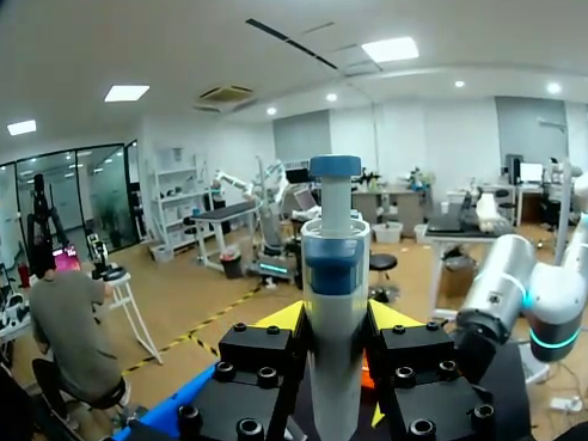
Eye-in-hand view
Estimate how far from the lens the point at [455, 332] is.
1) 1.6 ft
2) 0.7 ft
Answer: 2
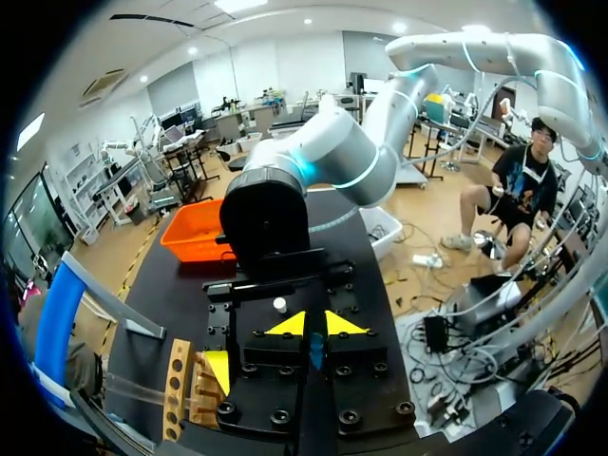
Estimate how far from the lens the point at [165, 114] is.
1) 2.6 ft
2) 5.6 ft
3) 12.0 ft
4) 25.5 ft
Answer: 3
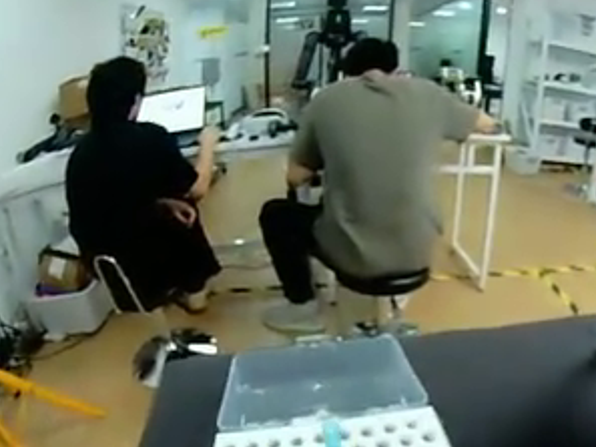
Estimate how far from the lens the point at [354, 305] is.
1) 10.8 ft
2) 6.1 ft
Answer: 2
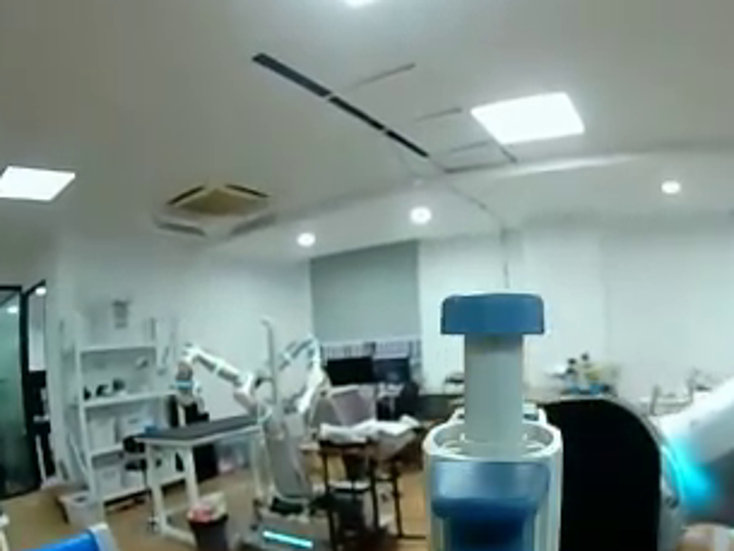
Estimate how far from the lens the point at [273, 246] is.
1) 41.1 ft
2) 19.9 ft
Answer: 2
